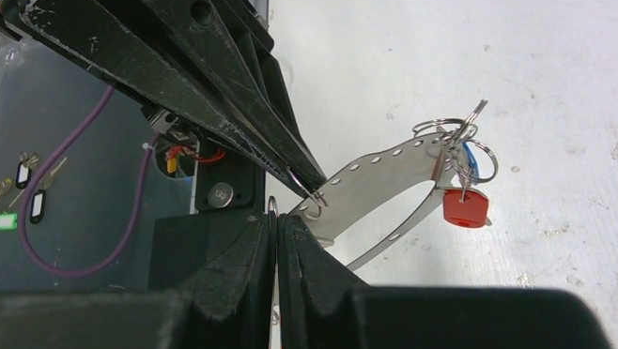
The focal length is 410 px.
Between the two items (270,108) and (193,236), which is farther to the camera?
(193,236)

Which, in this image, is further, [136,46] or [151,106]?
[151,106]

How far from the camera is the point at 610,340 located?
0.994ft

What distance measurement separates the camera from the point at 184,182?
47.0 centimetres

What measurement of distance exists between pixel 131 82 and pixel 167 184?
13.70 inches

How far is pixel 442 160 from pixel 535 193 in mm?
227

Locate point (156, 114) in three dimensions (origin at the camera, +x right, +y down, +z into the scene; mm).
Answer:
(-78, -30, 202)

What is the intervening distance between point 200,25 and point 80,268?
43.0 centimetres

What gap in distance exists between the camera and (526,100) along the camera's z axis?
0.392 metres

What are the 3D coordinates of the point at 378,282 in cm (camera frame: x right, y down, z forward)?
(6.1, 9.6, 36.5)

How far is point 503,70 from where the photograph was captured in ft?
1.349

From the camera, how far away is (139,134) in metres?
0.523

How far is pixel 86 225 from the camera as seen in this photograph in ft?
1.605

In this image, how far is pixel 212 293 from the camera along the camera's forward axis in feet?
0.252

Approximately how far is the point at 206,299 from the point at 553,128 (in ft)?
1.276

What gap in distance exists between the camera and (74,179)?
52.7 centimetres

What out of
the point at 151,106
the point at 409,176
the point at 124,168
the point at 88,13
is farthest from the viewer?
the point at 124,168

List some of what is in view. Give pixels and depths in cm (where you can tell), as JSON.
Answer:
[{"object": "bent perforated steel band", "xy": [377, 174]}, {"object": "red key", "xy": [463, 206], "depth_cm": 19.3}, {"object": "purple cable", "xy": [73, 273]}, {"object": "blue key", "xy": [471, 158], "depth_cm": 17.8}]
